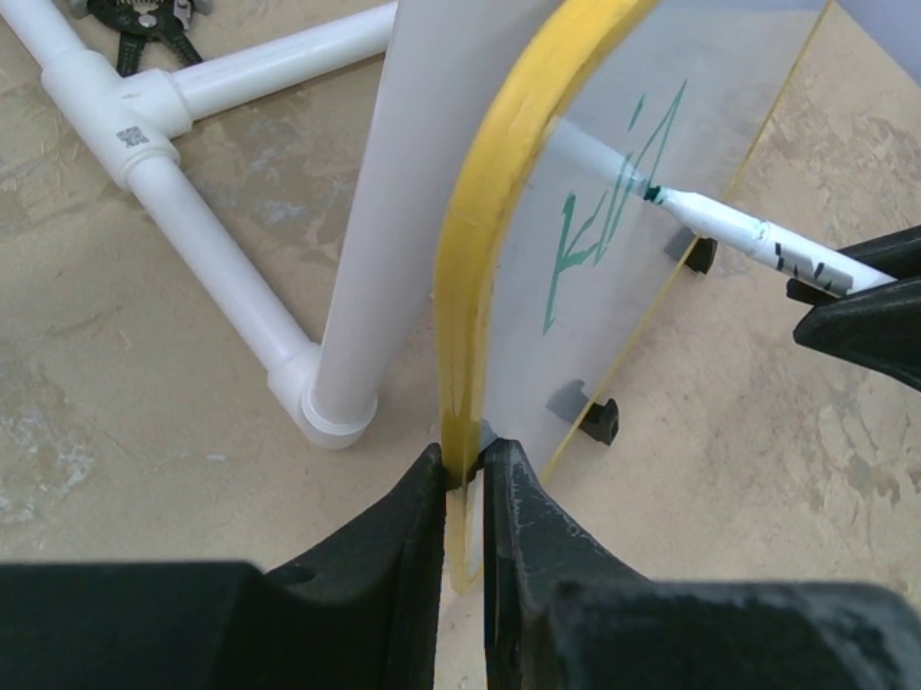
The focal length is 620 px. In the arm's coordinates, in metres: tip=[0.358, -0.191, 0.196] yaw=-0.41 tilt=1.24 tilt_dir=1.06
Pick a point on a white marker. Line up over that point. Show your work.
White marker: at (767, 243)
Where the gripper would land: (389, 530)
Error right in the image ≈ 0.065 m
Error up in the image ≈ 0.049 m
Image right, in the arm's axes = (cos(yaw), sin(yaw)) = (cos(-0.41), sin(-0.41)) = (0.917, -0.399)
Image up, in the arm's axes = (-sin(yaw), cos(yaw)) = (0.399, 0.917)
Move = error right × image right + error up × image up = 0.065 × (0.917, -0.399) + 0.049 × (0.399, 0.917) = (0.079, 0.019) m
Goal = tip + move = (0.358, -0.191) + (0.079, 0.019) = (0.437, -0.172) m
Length of the move = √(0.079² + 0.019²) = 0.081 m
Lined up before the move (within 0.02 m)? 0.081 ≥ 0.02, so no
